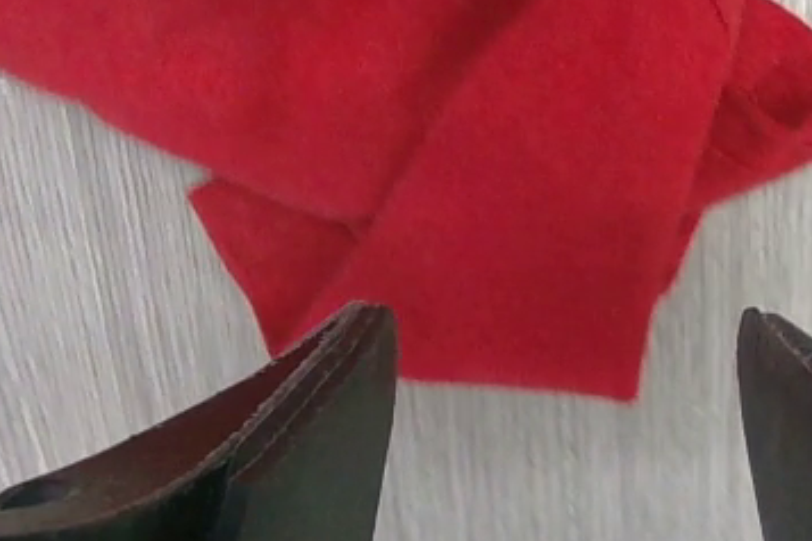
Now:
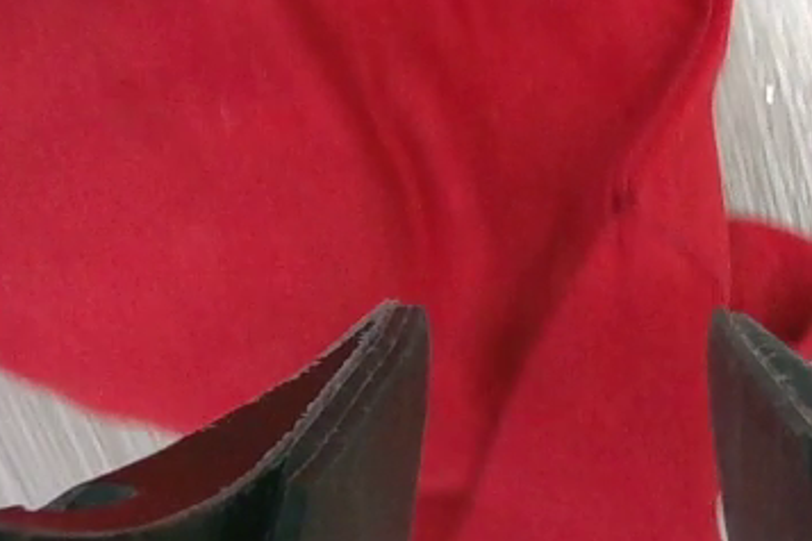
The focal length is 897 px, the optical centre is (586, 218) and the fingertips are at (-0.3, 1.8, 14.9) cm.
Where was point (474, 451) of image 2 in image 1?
[385, 164]
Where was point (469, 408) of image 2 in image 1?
[394, 106]
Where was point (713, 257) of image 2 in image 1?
out of view
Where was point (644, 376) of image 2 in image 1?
[620, 107]
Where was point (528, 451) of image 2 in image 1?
[454, 172]
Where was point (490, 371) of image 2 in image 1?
[432, 62]
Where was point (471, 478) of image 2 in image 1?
[373, 206]
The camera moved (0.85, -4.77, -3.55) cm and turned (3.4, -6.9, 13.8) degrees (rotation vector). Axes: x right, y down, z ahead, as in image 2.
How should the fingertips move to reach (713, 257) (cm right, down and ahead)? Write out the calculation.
In image 1: out of view, so can't triangulate
Depth ≈ 21.6 cm
Right of the camera = (x - centre x) * depth / focal length = (713 - 586) * 21.6 / 897 = 3.1 cm
Down from the camera = (y - centre y) * depth / focal length = (257 - 218) * 21.6 / 897 = 0.9 cm
From the fingertips = (right, down, depth) - fingertips = (3.1, 0.9, 21.6) - (-0.3, 1.8, 14.9) = (3.4, -0.9, 6.7) cm
If I closed now, would that point be between the fingertips? no
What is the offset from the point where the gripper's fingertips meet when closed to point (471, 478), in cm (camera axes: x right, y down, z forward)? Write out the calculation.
In image 1: (373, 206)
Lens distortion: small
With the camera's turn undone = (373, 206) rotated by (-3.4, 6.9, -13.8) degrees = (493, 296)
Disparity in y = 296 - 478 = -182 px
Pixels from centre = 296 - 218 = 78 px
Depth = (focal length * move down - pixels from centre * move ahead) / disparity = (897 * (-4.77) - 78 * (-3.55)) / (-182) = (-4278.69 - (-276.9)) / (-182) = -4001.79 / (-182) = 22.0 cm
Right of the camera = (x - centre x) * depth / focal length = (471 - 586) * 22.0 / 897 = -2.8 cm
Down from the camera = (y - centre y) * depth / focal length = (478 - 218) * 22.0 / 897 = 6.4 cm
From the fingertips = (right, down, depth) - fingertips = (-2.8, 6.4, 22.0) - (-0.3, 1.8, 14.9) = (-2.5, 4.6, 7.1) cm
If I closed now, would that point be between the fingertips? no
